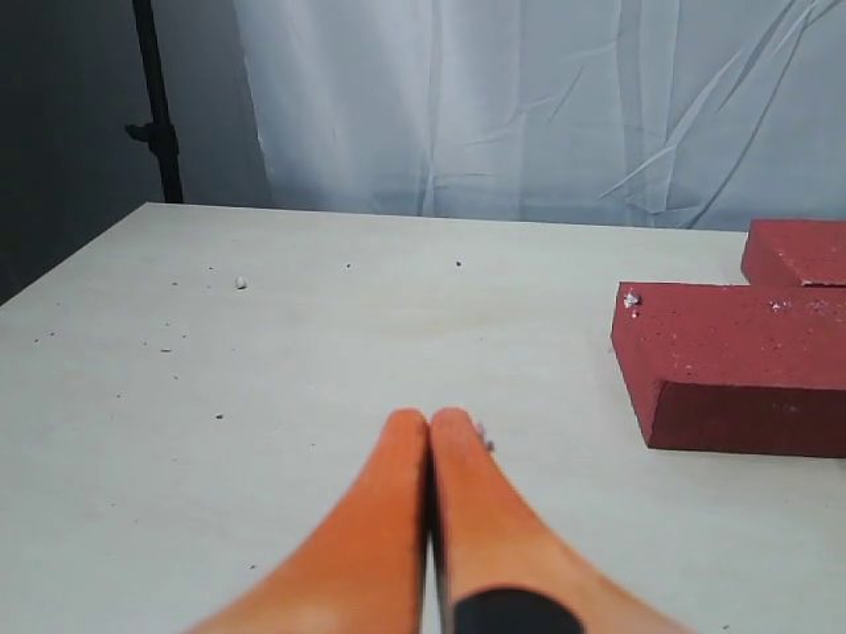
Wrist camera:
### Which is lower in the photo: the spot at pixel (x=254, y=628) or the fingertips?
The spot at pixel (x=254, y=628) is lower in the photo.

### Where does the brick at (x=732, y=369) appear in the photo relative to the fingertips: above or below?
The brick at (x=732, y=369) appears above the fingertips in the photo.

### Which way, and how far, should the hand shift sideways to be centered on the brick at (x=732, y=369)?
Probably 17.9 cm to the right.

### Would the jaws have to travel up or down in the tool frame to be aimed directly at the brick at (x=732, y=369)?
The gripper should go down.

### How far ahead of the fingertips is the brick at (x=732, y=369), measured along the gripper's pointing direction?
Estimated 23.9 cm.

